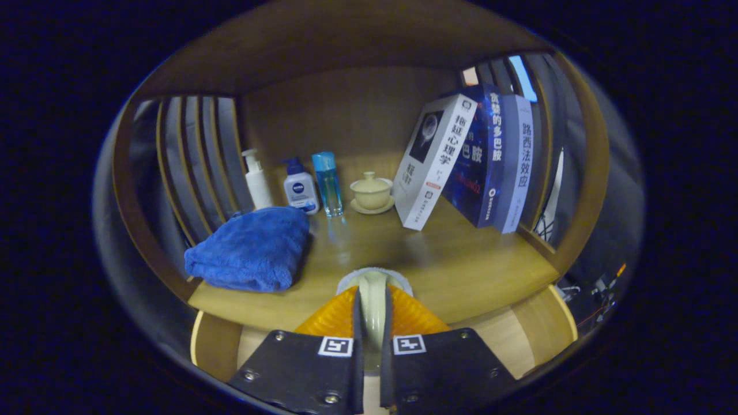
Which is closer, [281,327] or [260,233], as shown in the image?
[281,327]

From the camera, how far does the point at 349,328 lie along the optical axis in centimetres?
7.8

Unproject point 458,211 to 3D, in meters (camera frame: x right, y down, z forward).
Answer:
(0.164, -0.008, 0.338)

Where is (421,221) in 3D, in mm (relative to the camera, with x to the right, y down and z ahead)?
(75, 10, 286)

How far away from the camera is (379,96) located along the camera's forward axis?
336mm

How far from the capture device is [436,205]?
0.370 meters

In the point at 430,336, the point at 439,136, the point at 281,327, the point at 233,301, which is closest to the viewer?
the point at 430,336

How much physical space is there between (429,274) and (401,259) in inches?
1.74

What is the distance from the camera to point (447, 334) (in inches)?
2.41

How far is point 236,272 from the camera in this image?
0.532ft

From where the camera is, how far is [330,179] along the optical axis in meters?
0.331

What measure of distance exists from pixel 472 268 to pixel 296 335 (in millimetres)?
212

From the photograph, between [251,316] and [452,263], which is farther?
[452,263]

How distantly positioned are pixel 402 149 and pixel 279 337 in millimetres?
428

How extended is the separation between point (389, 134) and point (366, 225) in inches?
9.38

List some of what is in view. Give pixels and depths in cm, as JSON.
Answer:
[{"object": "folded blue towel", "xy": [251, 248], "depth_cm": 18.1}, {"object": "lidded tea bowl", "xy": [372, 193], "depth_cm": 32.2}]

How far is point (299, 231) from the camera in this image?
0.809 feet

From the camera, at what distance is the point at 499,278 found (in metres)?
0.178
